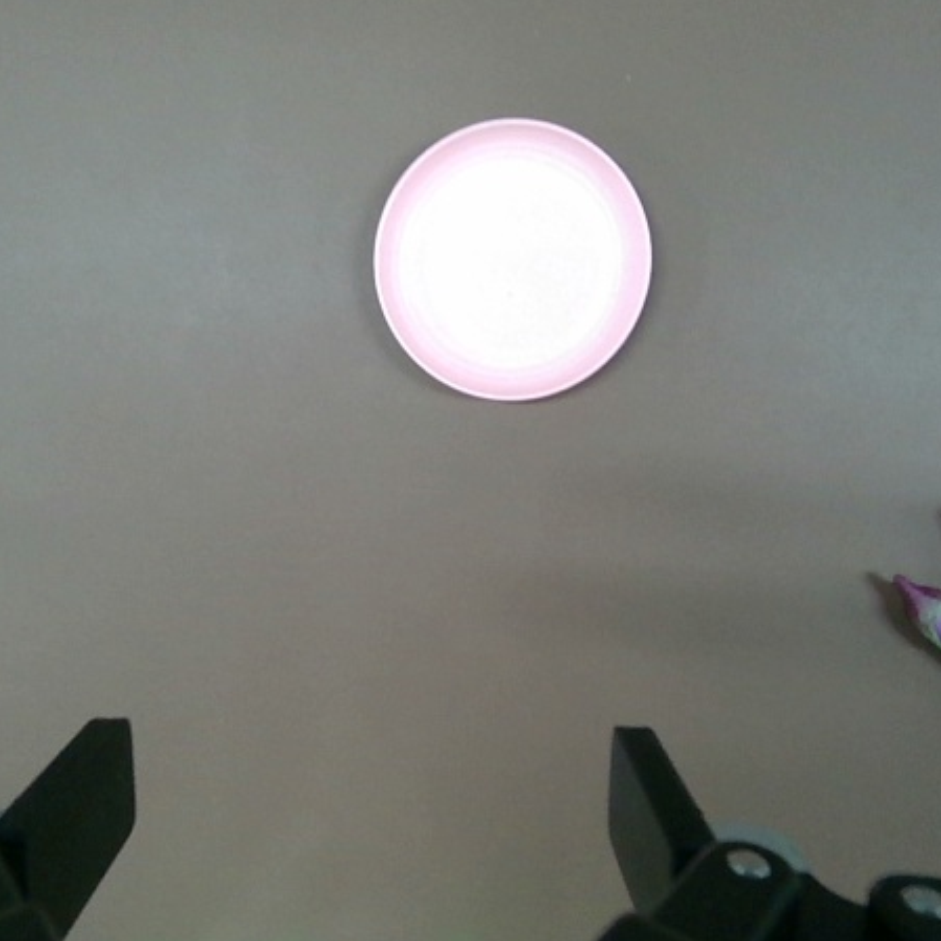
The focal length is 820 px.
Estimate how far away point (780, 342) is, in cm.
60.3
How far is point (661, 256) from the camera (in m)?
0.600
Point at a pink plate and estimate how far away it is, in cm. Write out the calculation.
Position in the image: (512, 242)
Edge pixels: (513, 120), (513, 399)
Apparent size = 399 - 120 = 279 px
Actual size ≈ 19.7 cm
Depth = focal length * actual size / apparent size = 820 * 19.7 / 279 = 57.9 cm
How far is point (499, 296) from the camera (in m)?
0.603
